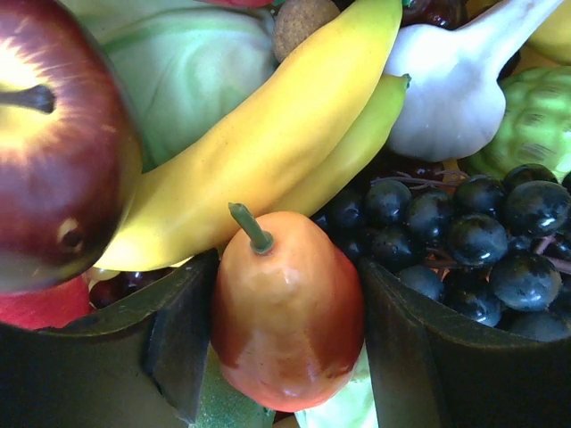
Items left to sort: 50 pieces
Is the red apple at pixel (53, 152) or the surface at (78, 286) the nearer one? Format: JSON
=> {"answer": "red apple at pixel (53, 152)"}
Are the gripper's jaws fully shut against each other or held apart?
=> Held apart
I need to know which is nearer the camera, the surface at (43, 154) or the surface at (228, 217). Format: JSON
=> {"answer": "surface at (43, 154)"}
Distance of the red-orange pear at pixel (285, 331) from the lens (metres)? Format: JSON
=> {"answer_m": 0.104}
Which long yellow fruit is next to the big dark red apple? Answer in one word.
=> Banana
What's the as-the-crow-flies distance from the red-orange pear at pixel (285, 331) to the surface at (409, 250) (metres)? Format: JSON
=> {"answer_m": 0.052}
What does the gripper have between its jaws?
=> An orange-red fruit with a green stem
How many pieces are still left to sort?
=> There are 50 pieces left to sort.
